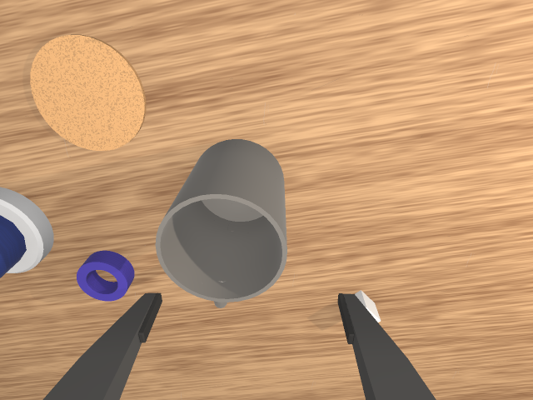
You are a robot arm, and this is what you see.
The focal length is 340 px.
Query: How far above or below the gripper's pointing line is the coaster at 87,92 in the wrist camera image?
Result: Approximately 6.6 cm up.
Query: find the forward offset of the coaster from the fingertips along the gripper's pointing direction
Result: Roughly 16.0 cm ahead of the tips.
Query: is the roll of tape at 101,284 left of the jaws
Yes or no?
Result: Yes
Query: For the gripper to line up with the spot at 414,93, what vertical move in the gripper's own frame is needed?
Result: About 6.6 cm up.
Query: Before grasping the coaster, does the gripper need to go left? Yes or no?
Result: Yes
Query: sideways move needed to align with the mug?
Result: 3.2 cm left.
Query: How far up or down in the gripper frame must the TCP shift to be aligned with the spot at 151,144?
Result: Should be 2.2 cm up.
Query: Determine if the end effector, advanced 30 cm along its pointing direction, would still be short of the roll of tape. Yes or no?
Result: No
